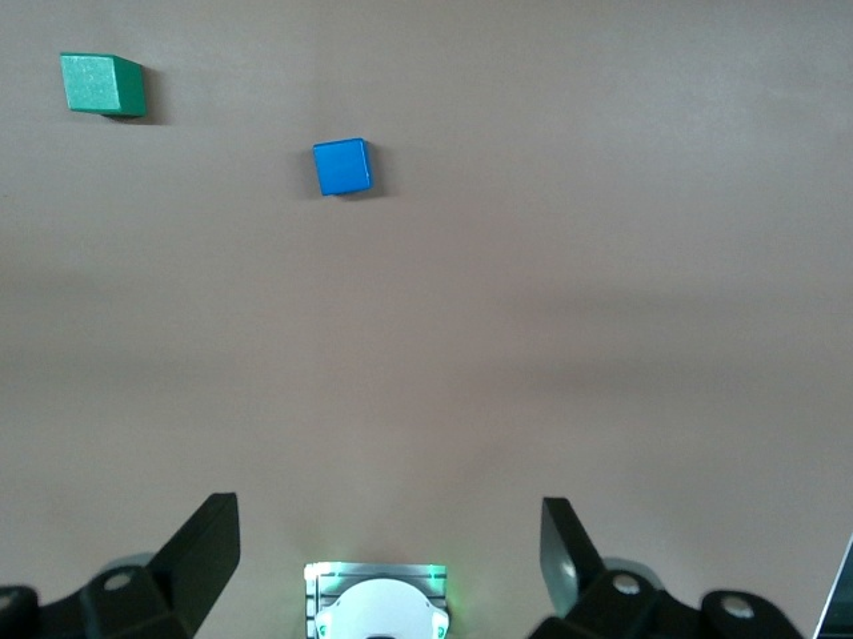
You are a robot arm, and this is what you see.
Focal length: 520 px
(1) Moving forward 0.2m along where it's aimed, does the hand stay short of the small plain blue cube near (x=341, y=160)? True or false?
Solution: true
(2) what in-plane offset gets the end effector aligned with the small plain blue cube near (x=341, y=160) in the wrist cam view
In metres, please.
Solution: left: 0.072m; up: 0.178m
